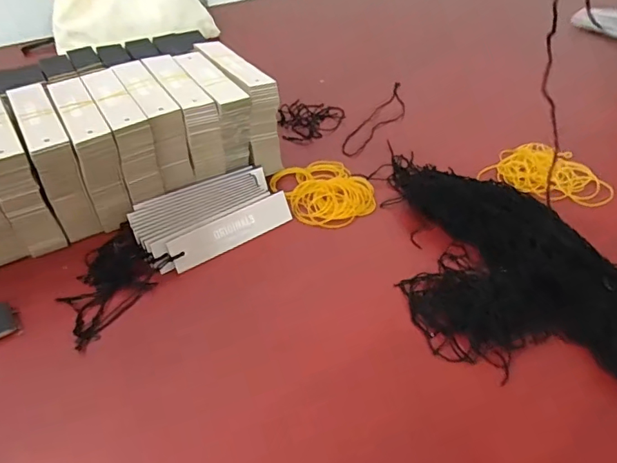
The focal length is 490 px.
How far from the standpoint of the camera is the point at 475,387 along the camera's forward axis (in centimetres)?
36.6

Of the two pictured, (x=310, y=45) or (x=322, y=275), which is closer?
(x=322, y=275)

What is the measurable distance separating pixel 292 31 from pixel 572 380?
915 mm

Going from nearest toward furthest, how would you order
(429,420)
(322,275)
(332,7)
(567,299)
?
1. (429,420)
2. (567,299)
3. (322,275)
4. (332,7)

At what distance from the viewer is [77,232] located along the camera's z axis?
0.490m

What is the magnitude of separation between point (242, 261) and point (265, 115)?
0.511 feet

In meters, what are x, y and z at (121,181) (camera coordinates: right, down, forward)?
(-0.178, -0.047, 0.475)

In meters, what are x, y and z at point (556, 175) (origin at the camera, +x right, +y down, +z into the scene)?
(0.285, -0.064, 0.554)

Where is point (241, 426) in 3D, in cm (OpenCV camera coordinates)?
(-4.9, 14.2, 36.0)

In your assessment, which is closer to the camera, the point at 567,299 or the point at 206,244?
the point at 567,299

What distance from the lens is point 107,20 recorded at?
29.28 inches

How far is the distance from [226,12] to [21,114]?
69.1 cm

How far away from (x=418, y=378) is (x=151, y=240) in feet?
0.860

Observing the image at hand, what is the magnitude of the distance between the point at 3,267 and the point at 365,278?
0.335m

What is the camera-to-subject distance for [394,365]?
38.8 centimetres

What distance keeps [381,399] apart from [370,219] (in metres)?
0.195

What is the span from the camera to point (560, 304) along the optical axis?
401mm

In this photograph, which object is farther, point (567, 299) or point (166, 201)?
point (166, 201)

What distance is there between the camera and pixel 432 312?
1.359ft

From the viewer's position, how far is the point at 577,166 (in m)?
0.563

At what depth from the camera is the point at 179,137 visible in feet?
1.584

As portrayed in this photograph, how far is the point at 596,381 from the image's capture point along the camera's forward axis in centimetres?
36.7

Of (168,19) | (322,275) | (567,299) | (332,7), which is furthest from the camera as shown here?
(332,7)
